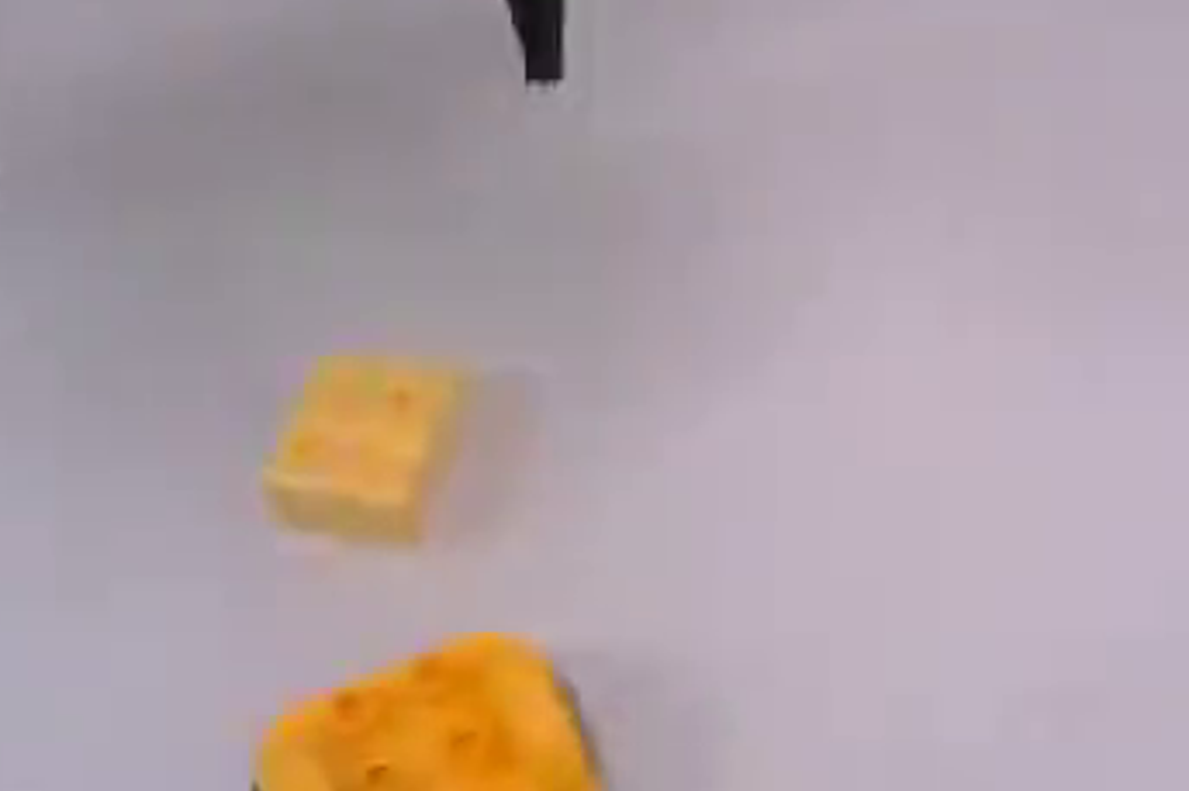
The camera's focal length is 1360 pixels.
| true width of the block at column 368, row 433 | 3.5 centimetres |
